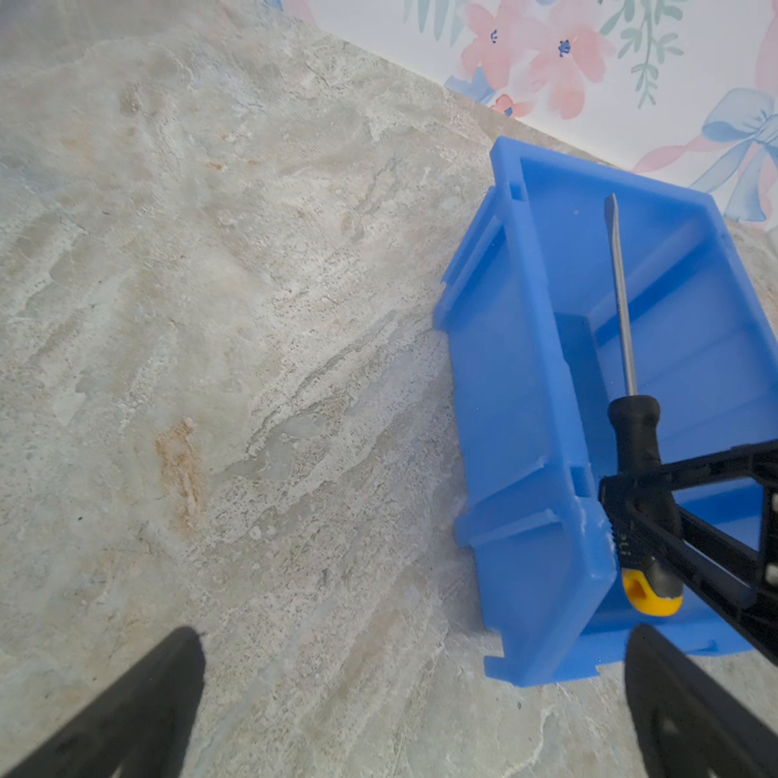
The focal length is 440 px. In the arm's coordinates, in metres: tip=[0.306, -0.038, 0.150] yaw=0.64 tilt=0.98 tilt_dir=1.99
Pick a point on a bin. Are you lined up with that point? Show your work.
Bin: pixel (530, 404)
Spot straight below the gripper: (330, 637)
Offset right in the image ≈ 0.068 m
Offset up in the image ≈ 0.084 m
Image right, in the arm's axes = (cos(yaw), sin(yaw)) = (cos(0.64), sin(0.64)) = (0.802, 0.597)
Image up, in the arm's axes = (-sin(yaw), cos(yaw)) = (-0.597, 0.802)
Move = offset right * image right + offset up * image up = 0.068 * (0.802, 0.597) + 0.084 * (-0.597, 0.802) = (0.004, 0.108) m
Target = tip + move = (0.306, -0.038) + (0.004, 0.108) = (0.310, 0.070) m
Distance to move = sqrt(0.004^2 + 0.108^2) = 0.108 m
Lined up (within 0.02 m)? 0.108 >= 0.02, so no
